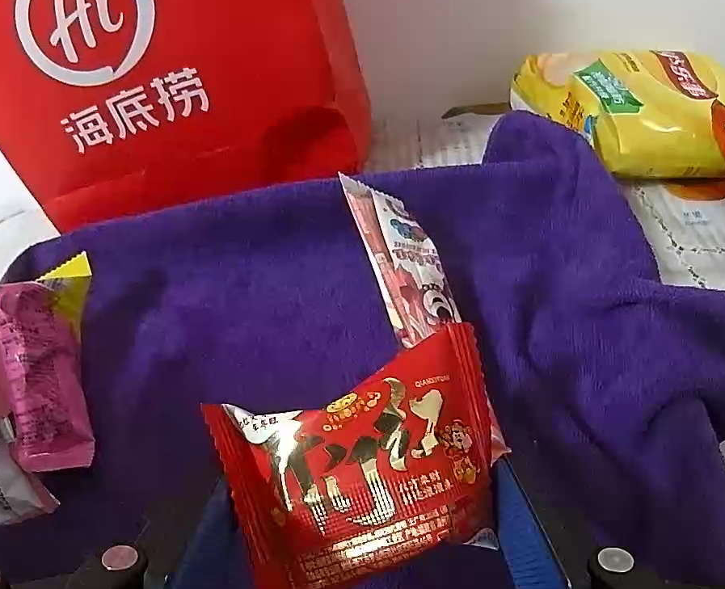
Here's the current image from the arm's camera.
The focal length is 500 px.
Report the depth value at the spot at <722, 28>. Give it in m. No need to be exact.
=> 0.28 m, roughly.
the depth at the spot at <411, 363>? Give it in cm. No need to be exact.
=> The depth is 11 cm.
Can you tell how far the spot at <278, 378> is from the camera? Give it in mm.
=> About 192 mm from the camera.
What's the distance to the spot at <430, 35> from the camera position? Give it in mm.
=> About 319 mm from the camera.
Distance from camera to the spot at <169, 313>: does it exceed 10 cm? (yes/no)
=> yes
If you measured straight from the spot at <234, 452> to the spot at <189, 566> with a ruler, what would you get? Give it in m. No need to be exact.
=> It comes to 0.03 m.
